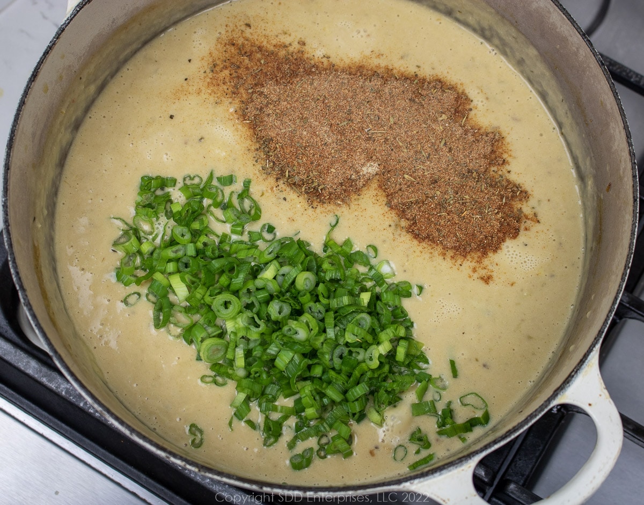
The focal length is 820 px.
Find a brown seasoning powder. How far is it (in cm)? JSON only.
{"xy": [373, 141], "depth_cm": 36.3}
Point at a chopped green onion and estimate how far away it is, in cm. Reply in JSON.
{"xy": [279, 316], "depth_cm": 33.6}
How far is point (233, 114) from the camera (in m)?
0.369
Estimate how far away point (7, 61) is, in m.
0.376
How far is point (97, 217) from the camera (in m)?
0.361
